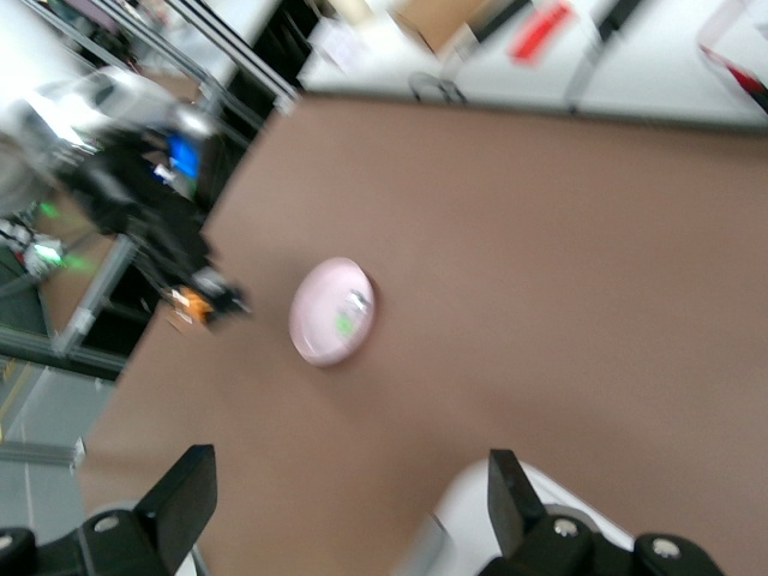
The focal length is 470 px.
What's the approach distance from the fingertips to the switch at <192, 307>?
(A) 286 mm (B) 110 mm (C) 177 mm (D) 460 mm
A
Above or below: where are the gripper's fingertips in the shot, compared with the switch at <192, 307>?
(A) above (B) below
B
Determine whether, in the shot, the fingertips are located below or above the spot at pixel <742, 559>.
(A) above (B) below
A
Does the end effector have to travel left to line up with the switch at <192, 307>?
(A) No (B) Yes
B
